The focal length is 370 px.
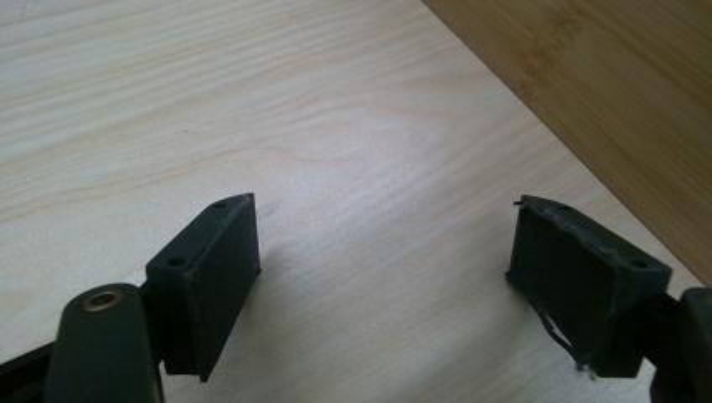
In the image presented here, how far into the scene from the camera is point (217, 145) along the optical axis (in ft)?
0.412

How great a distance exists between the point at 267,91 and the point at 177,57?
0.144 ft

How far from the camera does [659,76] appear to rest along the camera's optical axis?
0.090m

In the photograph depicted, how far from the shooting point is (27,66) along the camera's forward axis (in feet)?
0.475

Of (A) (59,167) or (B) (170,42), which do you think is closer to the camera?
(A) (59,167)

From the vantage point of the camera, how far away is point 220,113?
0.133 m

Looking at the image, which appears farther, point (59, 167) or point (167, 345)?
point (59, 167)

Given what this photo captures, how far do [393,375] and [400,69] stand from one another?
109 mm

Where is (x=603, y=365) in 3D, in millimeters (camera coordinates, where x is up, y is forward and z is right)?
(-30, 67, 46)

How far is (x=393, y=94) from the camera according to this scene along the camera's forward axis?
0.137 meters

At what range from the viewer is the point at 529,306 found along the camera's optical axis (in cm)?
9.8

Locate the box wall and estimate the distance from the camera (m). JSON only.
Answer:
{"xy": [605, 101], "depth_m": 0.105}

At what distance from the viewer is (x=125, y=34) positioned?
0.508 feet

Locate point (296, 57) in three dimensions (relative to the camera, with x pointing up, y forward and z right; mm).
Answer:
(58, 147, -24)

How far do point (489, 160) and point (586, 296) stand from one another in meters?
0.062

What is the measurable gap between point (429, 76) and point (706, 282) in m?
0.107

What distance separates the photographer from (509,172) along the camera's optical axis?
0.394 feet

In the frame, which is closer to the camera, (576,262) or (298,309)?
(576,262)
